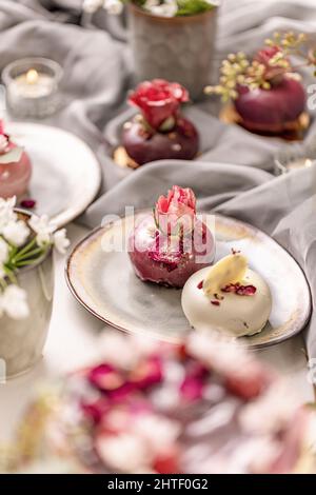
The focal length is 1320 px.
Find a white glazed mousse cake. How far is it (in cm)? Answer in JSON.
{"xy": [228, 298], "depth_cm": 98.3}
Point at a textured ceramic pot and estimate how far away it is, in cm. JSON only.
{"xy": [174, 47], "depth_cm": 128.6}
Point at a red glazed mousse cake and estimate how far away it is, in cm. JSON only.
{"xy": [171, 240], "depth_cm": 103.3}
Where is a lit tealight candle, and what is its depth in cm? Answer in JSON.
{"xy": [33, 84], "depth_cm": 131.6}
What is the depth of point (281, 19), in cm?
137.6
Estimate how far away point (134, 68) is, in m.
1.326
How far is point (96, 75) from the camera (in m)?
1.348
